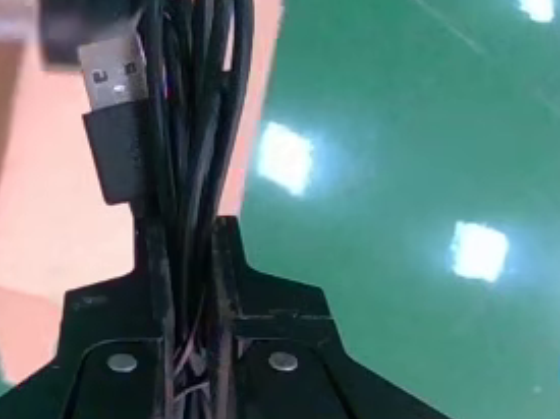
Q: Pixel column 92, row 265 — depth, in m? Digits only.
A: 0.478
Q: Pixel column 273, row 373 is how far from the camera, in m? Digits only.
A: 0.112
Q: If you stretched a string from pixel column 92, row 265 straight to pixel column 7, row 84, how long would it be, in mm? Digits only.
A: 111
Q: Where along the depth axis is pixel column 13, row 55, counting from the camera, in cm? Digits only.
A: 42.9
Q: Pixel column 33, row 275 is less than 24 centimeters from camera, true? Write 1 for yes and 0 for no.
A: 0
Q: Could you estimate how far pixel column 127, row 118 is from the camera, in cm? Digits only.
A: 14.8
